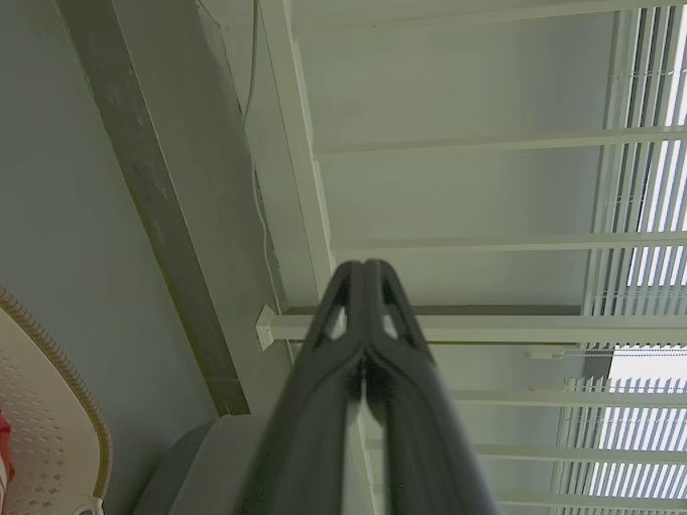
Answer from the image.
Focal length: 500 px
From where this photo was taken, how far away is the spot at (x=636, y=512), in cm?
Approximately 122.8 centimeters.
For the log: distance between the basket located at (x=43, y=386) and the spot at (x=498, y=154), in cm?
Approximately 85.5 centimeters.
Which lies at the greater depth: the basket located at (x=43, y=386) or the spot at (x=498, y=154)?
The spot at (x=498, y=154).
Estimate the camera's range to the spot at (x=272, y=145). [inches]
Approximately 41.4 inches.
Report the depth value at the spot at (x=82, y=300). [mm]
Approximately 650 millimeters.
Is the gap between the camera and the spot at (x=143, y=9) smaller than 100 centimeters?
Yep.
